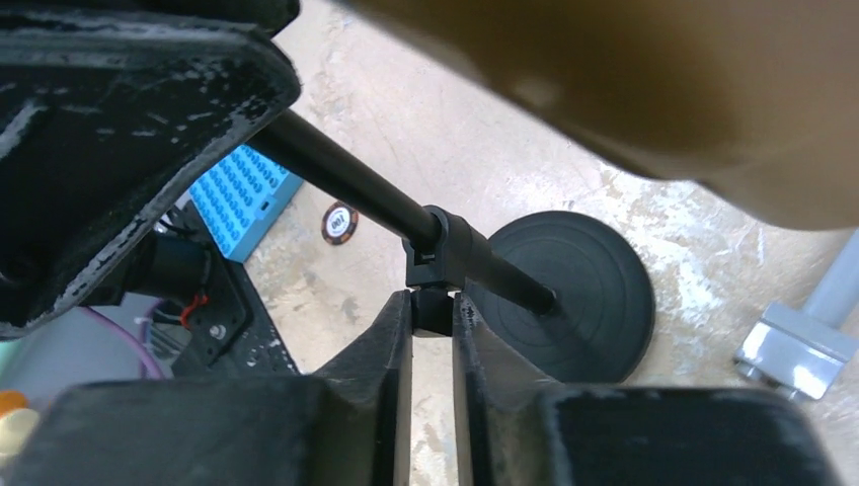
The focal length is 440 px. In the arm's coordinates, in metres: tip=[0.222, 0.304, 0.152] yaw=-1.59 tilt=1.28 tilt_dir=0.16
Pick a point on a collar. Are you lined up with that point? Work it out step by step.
Collar: at (438, 253)
Where the gripper would land if lowered vertically: (555, 376)
Gap right in the image ≈ 0.011 m (as if seen from straight overhead; perspective puts the point's pixel left of the landing spot)
Gap up in the image ≈ 0.019 m
Image right, in the arm's axes = (cos(yaw), sin(yaw)) = (cos(-1.59), sin(-1.59)) = (-0.019, -1.000)
Image up, in the arm's axes = (-sin(yaw), cos(yaw)) = (1.000, -0.019)
Move = gap right × image right + gap up × image up = 0.011 × (-0.019, -1.000) + 0.019 × (1.000, -0.019) = (0.019, -0.011) m
New position = tip + move = (0.222, 0.304) + (0.019, -0.011) = (0.241, 0.293) m
Distance to move = √(0.019² + (-0.011)²) = 0.022 m
Lined up (within 0.02 m)? 0.022 ≥ 0.02, so no
